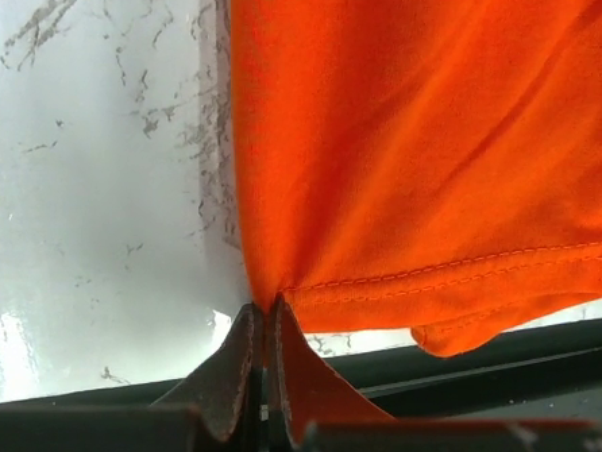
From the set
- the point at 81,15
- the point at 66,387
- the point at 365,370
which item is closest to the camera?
the point at 81,15

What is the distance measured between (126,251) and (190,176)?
2.5 cm

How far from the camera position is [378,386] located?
194mm

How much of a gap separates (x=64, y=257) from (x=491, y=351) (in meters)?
0.163

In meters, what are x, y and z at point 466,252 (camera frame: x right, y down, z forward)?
(0.049, 0.008, 0.161)

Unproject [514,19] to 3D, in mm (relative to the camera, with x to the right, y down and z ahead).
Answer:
(51, -49, 132)

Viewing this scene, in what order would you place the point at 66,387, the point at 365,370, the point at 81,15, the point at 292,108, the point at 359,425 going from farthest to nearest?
1. the point at 365,370
2. the point at 66,387
3. the point at 292,108
4. the point at 81,15
5. the point at 359,425

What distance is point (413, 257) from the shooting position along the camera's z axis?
0.501ft

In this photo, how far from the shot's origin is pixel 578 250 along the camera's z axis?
0.565 ft

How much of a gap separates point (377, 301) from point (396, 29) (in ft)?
0.244

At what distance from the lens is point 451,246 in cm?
15.7

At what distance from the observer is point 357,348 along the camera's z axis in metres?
0.174

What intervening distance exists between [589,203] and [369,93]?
85 millimetres

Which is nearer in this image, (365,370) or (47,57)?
(47,57)

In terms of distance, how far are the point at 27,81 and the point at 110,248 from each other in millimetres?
42

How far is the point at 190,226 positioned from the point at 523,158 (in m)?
0.093

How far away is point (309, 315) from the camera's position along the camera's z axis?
0.497 feet

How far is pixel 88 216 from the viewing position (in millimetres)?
120

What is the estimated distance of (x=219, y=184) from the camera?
12.8 centimetres

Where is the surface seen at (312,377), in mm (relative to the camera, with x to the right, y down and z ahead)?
(2, 26, 92)

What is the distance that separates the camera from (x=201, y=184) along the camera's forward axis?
0.126m

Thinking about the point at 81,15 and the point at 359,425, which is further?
the point at 81,15

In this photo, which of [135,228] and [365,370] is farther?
[365,370]
